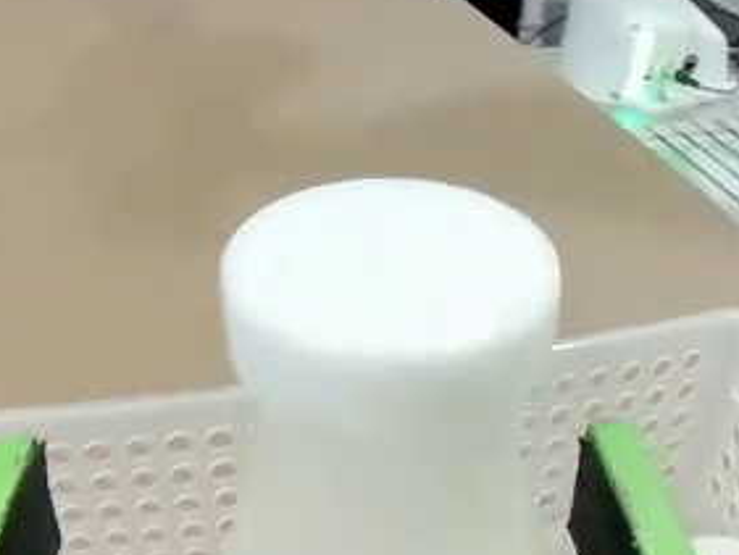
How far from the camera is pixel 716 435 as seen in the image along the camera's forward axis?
31.3 cm

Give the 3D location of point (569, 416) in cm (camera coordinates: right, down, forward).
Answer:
(6.3, 4.5, 29.6)

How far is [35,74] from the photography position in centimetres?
69.6

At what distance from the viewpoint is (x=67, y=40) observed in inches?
29.92

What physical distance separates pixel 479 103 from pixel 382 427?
54.9 centimetres

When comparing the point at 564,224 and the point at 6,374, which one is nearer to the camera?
the point at 6,374

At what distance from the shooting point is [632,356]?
29.2 centimetres

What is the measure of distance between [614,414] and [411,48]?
503 mm

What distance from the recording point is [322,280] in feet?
0.42

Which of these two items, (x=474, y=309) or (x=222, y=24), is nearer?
(x=474, y=309)

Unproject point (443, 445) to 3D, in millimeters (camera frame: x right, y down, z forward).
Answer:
(10, 22, 125)

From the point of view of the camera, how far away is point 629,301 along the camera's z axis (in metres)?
0.44

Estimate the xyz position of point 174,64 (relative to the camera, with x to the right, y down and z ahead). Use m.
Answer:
(-0.150, -0.164, 0.713)

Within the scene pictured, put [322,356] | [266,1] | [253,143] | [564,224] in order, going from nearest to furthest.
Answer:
[322,356]
[564,224]
[253,143]
[266,1]

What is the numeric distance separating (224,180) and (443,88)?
0.20 m

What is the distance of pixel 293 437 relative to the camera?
0.13 meters

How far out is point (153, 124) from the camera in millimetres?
615

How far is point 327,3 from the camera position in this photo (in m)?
0.85

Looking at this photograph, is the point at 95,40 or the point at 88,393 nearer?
the point at 88,393

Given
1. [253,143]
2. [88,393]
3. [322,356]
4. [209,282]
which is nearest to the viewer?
[322,356]

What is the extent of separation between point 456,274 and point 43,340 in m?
0.32

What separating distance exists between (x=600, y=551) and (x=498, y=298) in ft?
0.14

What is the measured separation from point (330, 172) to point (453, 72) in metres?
0.19
